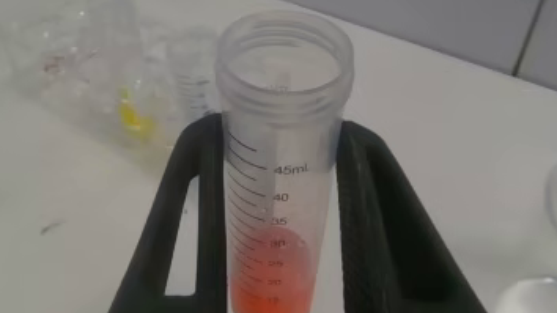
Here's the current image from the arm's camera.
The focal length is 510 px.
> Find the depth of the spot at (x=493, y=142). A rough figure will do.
About 40 cm.
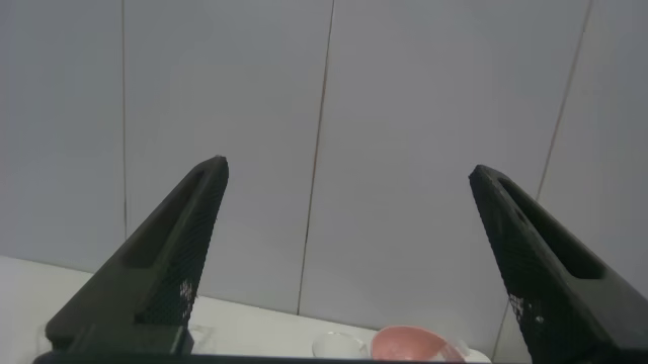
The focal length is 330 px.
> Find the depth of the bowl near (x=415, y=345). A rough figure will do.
About 57 cm.
